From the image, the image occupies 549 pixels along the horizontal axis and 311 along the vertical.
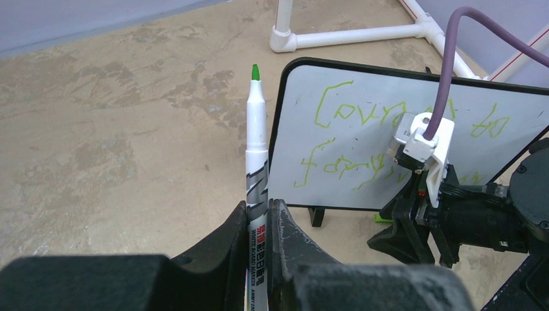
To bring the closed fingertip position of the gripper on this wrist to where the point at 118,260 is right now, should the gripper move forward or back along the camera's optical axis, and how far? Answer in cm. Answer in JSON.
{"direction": "back", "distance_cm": 11.4}

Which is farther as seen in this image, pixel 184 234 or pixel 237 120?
pixel 237 120

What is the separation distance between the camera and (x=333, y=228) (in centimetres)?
39.7

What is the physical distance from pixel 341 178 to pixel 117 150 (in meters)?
0.320

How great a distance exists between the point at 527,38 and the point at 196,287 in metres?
0.791

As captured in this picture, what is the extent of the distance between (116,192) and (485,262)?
0.540 meters

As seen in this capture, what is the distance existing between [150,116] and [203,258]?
419 millimetres

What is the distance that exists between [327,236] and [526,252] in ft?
0.710

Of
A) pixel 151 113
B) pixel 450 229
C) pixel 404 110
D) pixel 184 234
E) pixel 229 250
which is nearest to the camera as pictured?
pixel 229 250

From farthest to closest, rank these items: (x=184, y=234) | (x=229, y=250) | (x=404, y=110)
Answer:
1. (x=184, y=234)
2. (x=404, y=110)
3. (x=229, y=250)

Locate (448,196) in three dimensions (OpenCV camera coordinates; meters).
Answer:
(0.154, 0.035, 0.251)

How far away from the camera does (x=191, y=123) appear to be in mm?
441

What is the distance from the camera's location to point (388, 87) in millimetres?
258

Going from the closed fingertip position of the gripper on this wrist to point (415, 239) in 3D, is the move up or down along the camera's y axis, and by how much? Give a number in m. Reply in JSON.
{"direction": "down", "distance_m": 0.051}

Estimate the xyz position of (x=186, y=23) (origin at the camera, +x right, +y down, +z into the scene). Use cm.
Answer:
(-18.2, -26.3, 54.2)

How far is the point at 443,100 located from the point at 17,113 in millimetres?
546

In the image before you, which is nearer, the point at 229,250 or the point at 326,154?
the point at 229,250

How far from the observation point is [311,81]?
0.250 m

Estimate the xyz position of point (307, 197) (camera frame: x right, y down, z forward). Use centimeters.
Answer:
(3.8, 5.3, 37.1)

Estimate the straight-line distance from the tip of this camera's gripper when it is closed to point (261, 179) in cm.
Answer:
3.4

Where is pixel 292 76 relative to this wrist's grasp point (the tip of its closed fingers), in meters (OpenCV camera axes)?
(0.020, -0.096, 0.098)

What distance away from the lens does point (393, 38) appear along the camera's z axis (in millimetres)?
607

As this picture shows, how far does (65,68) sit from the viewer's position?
1.491 ft

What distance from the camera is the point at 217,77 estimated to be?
1.612 feet

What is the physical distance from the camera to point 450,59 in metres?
0.192

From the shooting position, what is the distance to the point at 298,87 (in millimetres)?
254

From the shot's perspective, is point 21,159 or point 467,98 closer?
point 467,98
